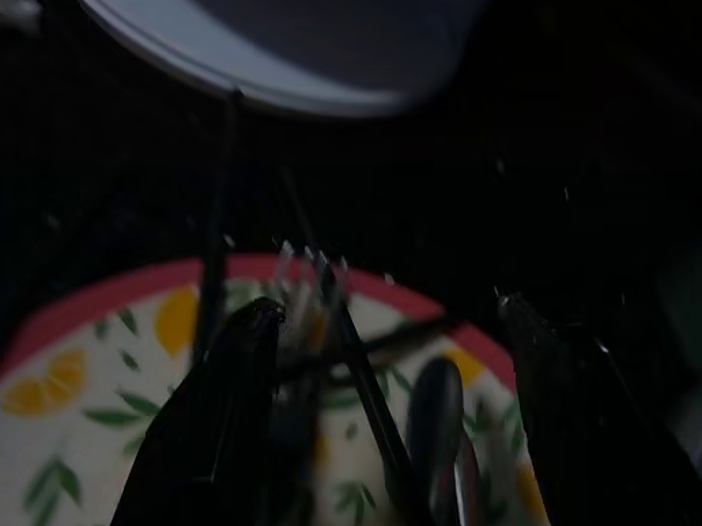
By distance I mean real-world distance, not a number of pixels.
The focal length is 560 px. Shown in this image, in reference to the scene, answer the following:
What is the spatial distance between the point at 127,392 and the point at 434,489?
8.8 centimetres

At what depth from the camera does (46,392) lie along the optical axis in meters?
0.144

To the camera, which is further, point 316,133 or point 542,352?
point 316,133

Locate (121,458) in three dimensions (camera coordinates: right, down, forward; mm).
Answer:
(-58, 49, 140)

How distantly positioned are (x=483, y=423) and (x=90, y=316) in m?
0.124

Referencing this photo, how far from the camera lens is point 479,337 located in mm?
199

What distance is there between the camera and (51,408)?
0.467ft

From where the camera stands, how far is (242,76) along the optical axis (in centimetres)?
25.0

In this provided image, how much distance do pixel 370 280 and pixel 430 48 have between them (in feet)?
0.623

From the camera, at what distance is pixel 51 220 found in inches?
7.17

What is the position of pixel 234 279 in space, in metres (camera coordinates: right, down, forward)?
(-0.038, 0.005, 0.182)

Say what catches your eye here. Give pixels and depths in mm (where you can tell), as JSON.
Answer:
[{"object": "pink-rimmed plate", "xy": [71, 364], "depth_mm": 150}, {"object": "fork", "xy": [308, 291]}, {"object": "pale round dish", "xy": [287, 12]}]

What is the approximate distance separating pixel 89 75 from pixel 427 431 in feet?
0.653

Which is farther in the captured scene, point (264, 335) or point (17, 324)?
point (17, 324)

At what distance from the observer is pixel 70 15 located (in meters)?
0.249

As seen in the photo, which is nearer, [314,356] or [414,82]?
[314,356]

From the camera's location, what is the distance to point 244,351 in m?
0.089

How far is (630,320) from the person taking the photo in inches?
10.21
